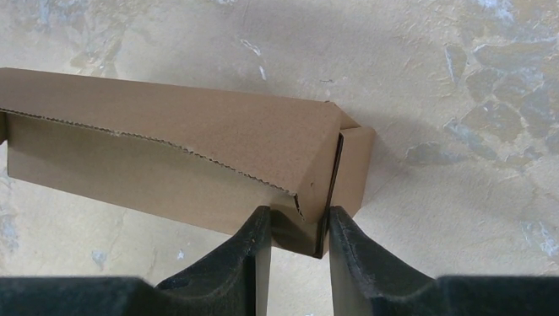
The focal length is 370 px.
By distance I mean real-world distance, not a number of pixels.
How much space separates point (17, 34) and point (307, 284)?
1.027 feet

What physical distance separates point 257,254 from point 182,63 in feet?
0.659

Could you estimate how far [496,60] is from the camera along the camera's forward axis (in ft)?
0.628

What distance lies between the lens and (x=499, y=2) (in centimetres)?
18.8

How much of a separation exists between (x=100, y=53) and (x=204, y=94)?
16.9 cm

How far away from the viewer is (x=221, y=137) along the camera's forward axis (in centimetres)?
12.8

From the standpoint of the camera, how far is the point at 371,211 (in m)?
0.225

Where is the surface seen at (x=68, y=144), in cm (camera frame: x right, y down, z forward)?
(-10.3, -0.6, 18.7)

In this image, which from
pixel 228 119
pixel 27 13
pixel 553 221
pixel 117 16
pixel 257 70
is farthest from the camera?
pixel 27 13

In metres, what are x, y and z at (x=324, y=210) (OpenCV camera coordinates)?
(0.018, 0.021, 0.145)

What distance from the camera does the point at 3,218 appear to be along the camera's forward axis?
0.357m

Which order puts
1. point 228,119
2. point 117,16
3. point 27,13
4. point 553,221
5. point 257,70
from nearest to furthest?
point 228,119
point 553,221
point 257,70
point 117,16
point 27,13

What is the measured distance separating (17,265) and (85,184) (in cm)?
24.7

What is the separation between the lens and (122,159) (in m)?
0.175

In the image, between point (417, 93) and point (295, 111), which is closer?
point (295, 111)

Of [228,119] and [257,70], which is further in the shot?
[257,70]

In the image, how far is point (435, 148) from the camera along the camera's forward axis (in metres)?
0.207

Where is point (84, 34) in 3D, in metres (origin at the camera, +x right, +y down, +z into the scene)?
(-0.150, -0.095, 0.296)

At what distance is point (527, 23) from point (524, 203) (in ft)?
0.315

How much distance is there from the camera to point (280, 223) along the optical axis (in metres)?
0.146

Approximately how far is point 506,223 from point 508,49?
0.313 feet

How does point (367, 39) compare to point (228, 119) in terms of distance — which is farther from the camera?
point (367, 39)

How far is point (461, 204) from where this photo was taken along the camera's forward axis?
20.4 cm
